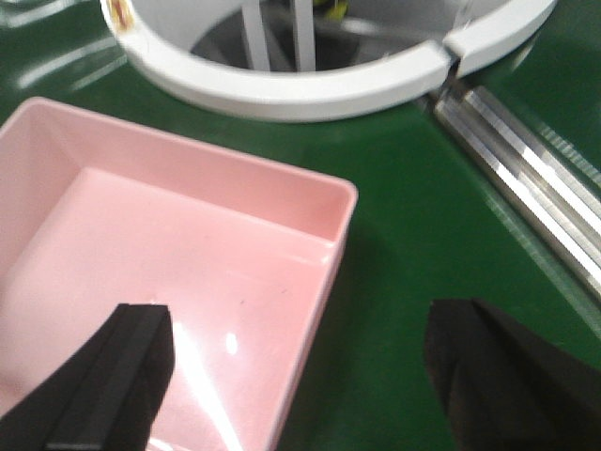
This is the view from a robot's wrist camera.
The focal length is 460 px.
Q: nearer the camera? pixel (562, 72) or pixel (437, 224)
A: pixel (437, 224)
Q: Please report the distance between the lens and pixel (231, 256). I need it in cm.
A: approximately 45.5 cm
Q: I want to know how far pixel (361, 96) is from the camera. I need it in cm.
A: approximately 50.3 cm
